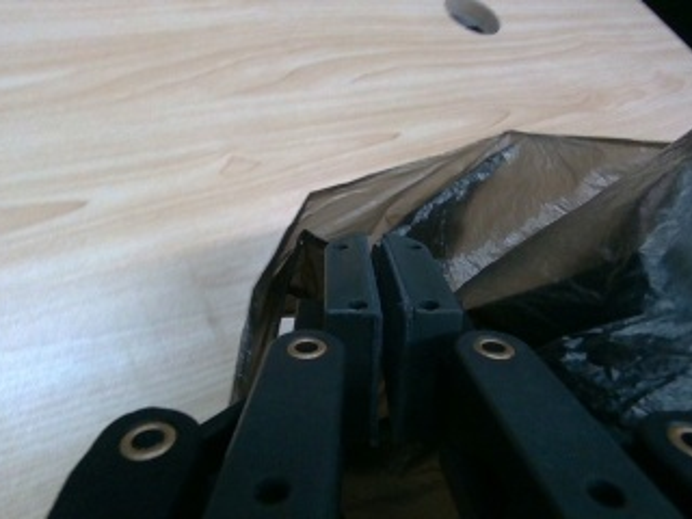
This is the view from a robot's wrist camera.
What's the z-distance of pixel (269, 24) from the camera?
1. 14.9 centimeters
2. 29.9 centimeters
2
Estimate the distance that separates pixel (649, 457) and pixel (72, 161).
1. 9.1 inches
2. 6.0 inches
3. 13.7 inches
1
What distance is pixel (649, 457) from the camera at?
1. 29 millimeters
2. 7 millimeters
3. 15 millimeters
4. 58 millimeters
4
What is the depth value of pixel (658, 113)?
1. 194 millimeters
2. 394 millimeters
2
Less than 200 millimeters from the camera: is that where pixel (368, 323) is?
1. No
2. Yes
2
